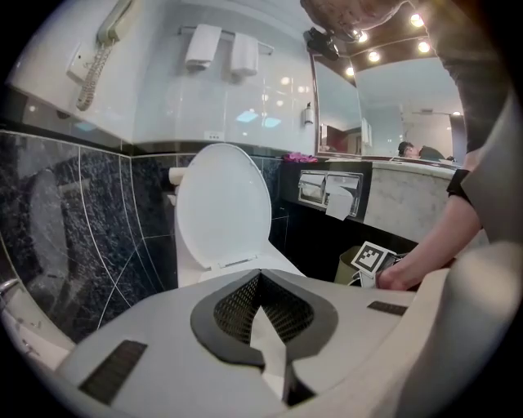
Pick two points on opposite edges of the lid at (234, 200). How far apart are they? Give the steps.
Actual size ≈ 35.2 cm
Edges: (176, 217), (267, 191)
Apparent size = √((267 - 176)² + (217 - 191)²) = 95 px
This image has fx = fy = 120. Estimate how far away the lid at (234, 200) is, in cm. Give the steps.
Distance = focal length × actual size / apparent size = 120 × 35.2 / 95 = 44.5 cm
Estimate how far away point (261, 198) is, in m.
0.501
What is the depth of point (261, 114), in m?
0.634
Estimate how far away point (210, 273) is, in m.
0.363
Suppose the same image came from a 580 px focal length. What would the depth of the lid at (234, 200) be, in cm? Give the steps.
Distance = focal length × actual size / apparent size = 580 × 35.2 / 95 = 214.9 cm
